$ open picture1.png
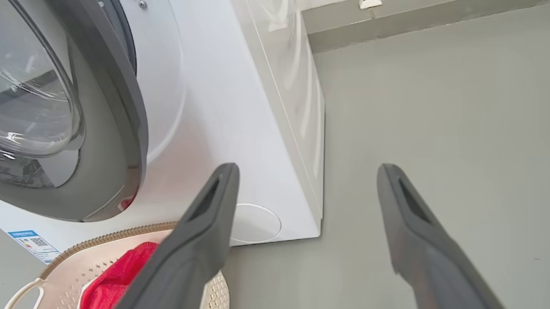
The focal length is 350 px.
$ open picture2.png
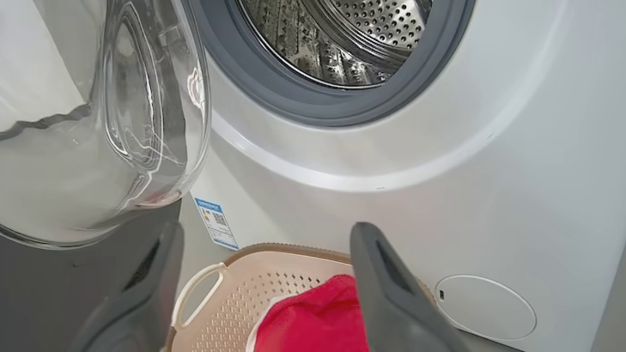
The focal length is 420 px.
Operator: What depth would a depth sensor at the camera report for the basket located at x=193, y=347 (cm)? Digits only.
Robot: 51.9
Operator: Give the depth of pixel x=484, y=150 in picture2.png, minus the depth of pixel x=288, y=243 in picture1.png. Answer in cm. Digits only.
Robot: -23.4
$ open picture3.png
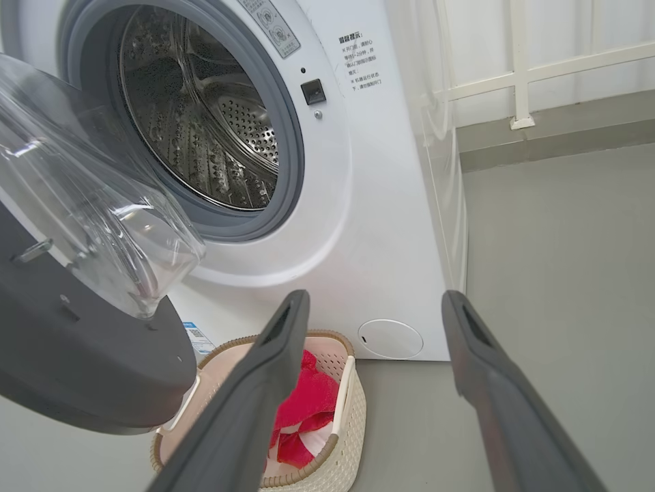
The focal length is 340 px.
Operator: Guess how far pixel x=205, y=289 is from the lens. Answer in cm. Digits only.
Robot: 62.8
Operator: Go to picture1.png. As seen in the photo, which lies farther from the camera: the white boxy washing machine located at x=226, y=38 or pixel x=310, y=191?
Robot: pixel x=310, y=191
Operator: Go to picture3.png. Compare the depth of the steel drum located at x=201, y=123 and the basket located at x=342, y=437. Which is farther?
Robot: steel drum
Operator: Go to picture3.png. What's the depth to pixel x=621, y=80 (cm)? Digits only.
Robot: 97.8
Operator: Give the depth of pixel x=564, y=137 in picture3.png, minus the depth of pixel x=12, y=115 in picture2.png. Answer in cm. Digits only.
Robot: 70.8
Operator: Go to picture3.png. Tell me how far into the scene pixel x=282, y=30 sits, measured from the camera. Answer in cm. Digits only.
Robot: 33.5
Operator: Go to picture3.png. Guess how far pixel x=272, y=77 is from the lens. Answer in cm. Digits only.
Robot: 36.5
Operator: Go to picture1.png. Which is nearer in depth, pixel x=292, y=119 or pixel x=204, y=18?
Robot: pixel x=204, y=18
